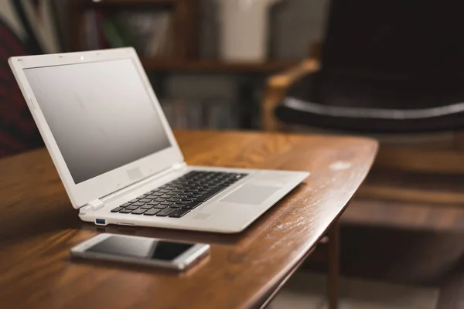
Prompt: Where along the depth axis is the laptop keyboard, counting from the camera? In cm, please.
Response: about 106.5 cm

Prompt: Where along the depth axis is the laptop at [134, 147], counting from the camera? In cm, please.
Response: about 114.7 cm

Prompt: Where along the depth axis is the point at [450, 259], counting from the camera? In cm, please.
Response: about 165.5 cm

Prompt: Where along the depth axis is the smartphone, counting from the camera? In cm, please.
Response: about 90.0 cm

